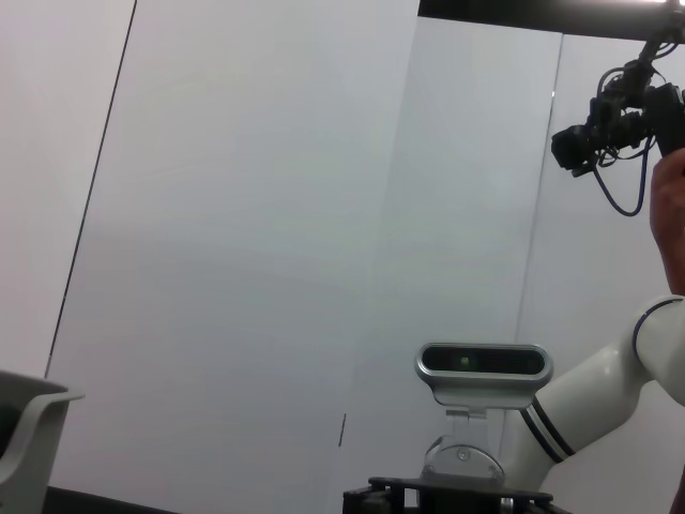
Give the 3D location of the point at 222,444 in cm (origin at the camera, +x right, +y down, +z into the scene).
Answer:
(-14.7, 24.0, 85.1)

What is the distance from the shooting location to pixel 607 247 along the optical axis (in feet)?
4.207

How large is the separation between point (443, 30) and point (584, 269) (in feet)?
1.976

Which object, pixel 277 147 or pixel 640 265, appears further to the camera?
pixel 640 265

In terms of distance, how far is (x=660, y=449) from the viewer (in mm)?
1198

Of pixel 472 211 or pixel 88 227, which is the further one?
pixel 472 211

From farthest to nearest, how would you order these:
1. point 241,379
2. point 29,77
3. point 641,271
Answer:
1. point 641,271
2. point 241,379
3. point 29,77

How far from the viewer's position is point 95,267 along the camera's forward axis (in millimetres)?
901

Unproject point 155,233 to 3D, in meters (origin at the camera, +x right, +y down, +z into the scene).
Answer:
(-0.251, -0.036, 0.914)

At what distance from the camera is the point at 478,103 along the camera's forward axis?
4.518ft

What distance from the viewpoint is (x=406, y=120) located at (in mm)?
1380

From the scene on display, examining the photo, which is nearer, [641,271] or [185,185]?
[185,185]

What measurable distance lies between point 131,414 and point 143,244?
0.755 feet

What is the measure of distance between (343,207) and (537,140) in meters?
0.615

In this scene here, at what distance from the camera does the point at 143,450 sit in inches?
33.50

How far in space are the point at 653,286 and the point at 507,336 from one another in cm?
29.5

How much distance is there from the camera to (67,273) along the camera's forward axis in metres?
0.888

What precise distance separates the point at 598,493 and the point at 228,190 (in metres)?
0.856

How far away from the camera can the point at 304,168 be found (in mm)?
930

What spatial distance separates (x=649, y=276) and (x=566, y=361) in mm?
233

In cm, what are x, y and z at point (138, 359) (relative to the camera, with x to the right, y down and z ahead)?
(-26.3, 13.3, 87.6)

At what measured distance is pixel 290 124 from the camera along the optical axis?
3.100ft

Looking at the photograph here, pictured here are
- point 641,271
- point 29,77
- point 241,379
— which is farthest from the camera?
point 641,271
